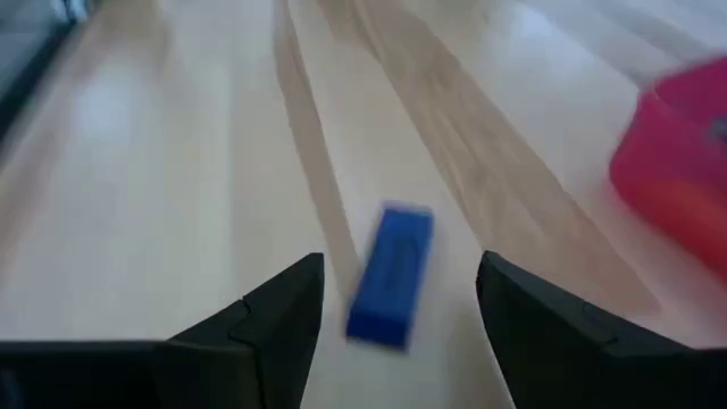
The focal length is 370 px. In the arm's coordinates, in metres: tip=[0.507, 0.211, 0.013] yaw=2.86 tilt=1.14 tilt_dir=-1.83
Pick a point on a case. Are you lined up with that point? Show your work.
Case: pixel (676, 160)
Spot straight below the gripper: (399, 302)
Gap right in the picture: about 0.094 m
Gap up in the picture: about 0.035 m
Picture right, in the arm's axes = (cos(yaw), sin(yaw)) = (cos(2.86), sin(2.86)) = (-0.961, 0.278)
Picture up, in the arm's axes = (-sin(yaw), cos(yaw)) = (-0.278, -0.961)
Move = gap right * picture right + gap up * picture up = 0.094 * (-0.961, 0.278) + 0.035 * (-0.278, -0.961) = (-0.100, -0.008) m
Goal = tip + move = (0.507, 0.211) + (-0.100, -0.008) = (0.407, 0.203) m
Distance to move = sqrt((-0.100)^2 + (-0.008)^2) = 0.100 m
Lined up (within 0.02 m)? 0.100 >= 0.02, so no
